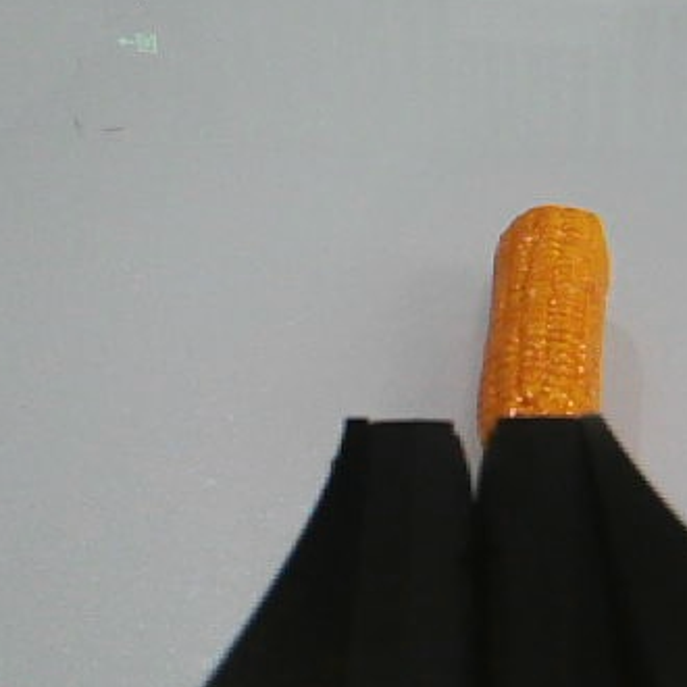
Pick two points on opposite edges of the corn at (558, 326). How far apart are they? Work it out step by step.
Actual size ≈ 3.9 cm
Opposite edges: (490, 322), (604, 330)
Size in the image = √((604 - 490)² + (330 - 322)²) = 114 px
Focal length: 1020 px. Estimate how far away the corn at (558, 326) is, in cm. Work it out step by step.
Depth = focal length · actual size / size in the image = 1020 · 3.9 / 114 = 34.9 cm
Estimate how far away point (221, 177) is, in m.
0.51
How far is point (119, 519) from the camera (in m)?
0.32
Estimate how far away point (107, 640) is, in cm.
28.6
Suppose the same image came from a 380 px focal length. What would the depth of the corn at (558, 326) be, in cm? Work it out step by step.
Depth = focal length · actual size / size in the image = 380 · 3.9 / 114 = 13.0 cm
